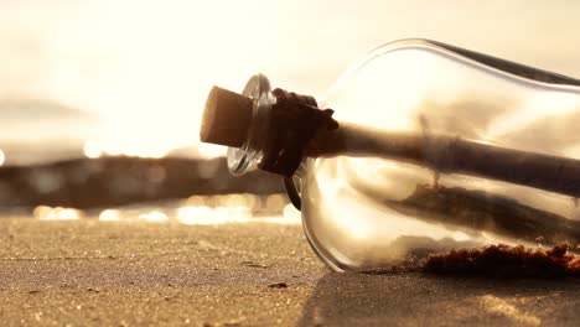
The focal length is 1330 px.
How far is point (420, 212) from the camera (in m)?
0.49
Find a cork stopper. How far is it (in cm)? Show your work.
Position in the image: (226, 118)
Endpoints: (221, 144), (231, 92)
Span in pixels = sqrt((231 - 221)**2 + (144 - 92)**2) = 53 px
Actual span ~ 2.0 cm
Distance = focal length * actual span / span in pixels = 1330 * 2.0 / 53 = 50.2 cm
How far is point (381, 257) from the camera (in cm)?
49.7
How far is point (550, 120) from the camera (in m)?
0.51
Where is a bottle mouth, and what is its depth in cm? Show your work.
Position in the image: (258, 122)
Endpoints: (238, 175), (264, 76)
Span in pixels = sqrt((264 - 238)**2 + (175 - 76)**2) = 102 px
Actual span ~ 3.8 cm
Distance = focal length * actual span / span in pixels = 1330 * 3.8 / 102 = 49.5 cm
